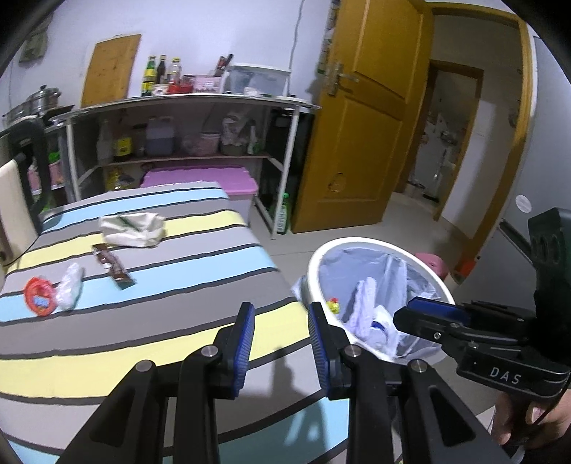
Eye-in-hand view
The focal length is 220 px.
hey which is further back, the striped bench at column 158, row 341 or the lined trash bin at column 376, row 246 lined trash bin
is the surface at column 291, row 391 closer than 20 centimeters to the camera Yes.
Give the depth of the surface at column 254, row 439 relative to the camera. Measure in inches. 4.2
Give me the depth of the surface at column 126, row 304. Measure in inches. 7.2
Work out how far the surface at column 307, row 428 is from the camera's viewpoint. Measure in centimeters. 12.1
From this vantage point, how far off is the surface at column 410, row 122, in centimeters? 123.0
